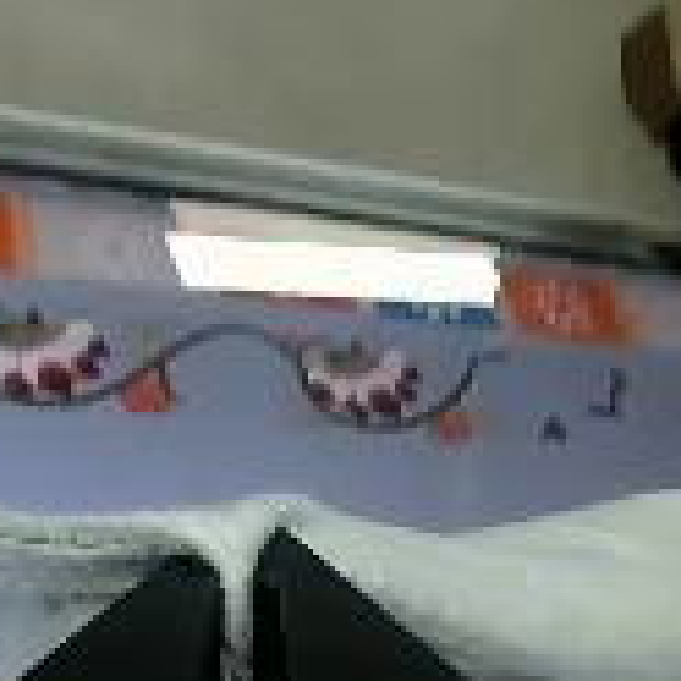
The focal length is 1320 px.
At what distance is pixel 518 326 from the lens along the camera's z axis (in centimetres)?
117.4

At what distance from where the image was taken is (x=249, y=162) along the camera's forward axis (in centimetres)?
119.9

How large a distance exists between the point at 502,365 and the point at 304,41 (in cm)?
36.8

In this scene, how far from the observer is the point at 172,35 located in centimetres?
120.7

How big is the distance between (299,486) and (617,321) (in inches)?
17.02

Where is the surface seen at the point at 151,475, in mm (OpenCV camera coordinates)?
(-128, 91, 885)

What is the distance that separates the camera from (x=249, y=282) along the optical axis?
1065 mm

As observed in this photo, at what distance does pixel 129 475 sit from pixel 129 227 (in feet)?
0.819

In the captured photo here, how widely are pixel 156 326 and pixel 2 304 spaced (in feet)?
0.385

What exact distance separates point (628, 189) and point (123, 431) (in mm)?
756

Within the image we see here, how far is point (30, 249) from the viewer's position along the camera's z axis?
985mm

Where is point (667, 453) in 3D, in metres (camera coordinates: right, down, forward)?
(0.273, 0.095, 1.136)

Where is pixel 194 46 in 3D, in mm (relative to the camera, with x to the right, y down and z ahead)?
(-135, -274, 1221)

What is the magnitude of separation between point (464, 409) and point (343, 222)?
0.214 meters

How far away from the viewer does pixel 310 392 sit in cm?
100.7

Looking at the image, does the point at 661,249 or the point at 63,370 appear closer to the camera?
the point at 63,370

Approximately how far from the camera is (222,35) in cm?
122.2

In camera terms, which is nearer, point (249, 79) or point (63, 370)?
point (63, 370)

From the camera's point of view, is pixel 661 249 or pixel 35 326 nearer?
pixel 35 326

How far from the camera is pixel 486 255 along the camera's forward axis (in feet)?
4.028

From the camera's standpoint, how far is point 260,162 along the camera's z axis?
3.960 feet
